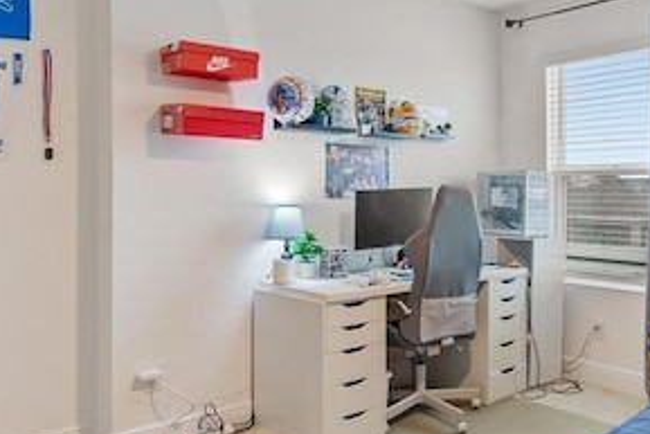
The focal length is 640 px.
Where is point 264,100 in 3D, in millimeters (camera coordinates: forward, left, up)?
(3445, 300, 621)

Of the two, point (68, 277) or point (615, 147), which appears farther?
point (615, 147)

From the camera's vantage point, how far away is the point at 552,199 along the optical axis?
4176 mm

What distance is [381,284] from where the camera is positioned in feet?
10.4

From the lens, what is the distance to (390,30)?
3939 mm

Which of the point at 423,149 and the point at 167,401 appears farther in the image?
the point at 423,149

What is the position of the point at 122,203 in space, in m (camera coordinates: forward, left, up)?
(3.08, 0.89, 0.07)

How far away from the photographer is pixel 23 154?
3.05 metres

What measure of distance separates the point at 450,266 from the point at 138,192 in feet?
4.95

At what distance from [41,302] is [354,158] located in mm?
1729

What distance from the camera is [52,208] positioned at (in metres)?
3.12

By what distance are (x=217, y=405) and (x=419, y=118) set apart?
1.99m

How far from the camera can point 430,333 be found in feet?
10.4

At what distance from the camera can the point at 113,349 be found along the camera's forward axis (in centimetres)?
309

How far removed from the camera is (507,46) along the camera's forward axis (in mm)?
4465

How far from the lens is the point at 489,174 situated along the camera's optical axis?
4.23 meters

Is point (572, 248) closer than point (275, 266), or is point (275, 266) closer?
point (275, 266)

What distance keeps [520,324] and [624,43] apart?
1831 mm

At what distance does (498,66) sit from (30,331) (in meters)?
3.32

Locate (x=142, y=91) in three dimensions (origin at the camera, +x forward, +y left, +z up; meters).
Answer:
(3.11, 0.82, 0.59)

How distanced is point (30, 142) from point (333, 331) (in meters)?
1.58
